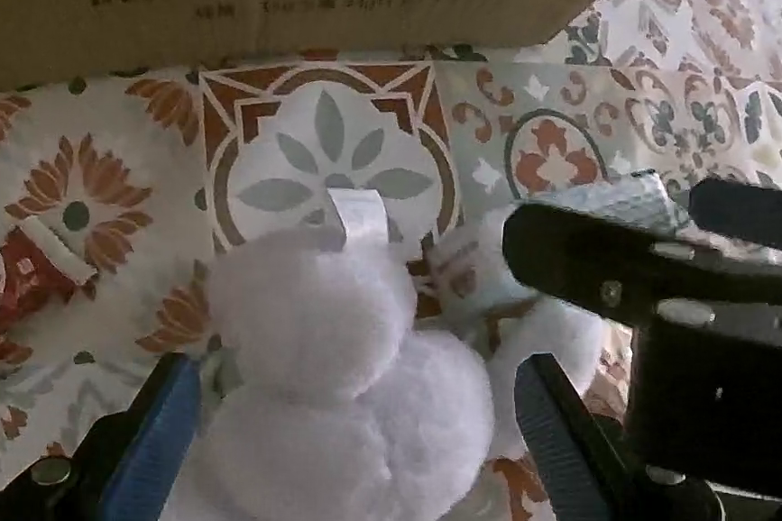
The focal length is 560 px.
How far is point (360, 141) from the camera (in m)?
0.202
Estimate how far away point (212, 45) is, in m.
0.180
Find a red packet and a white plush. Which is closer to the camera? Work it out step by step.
Red packet: pixel (35, 268), depth ≈ 15.2 cm
White plush: pixel (310, 316), depth ≈ 12.0 cm
Comparison: 12.0 < 15.2
Answer: white plush
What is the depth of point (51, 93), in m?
0.180
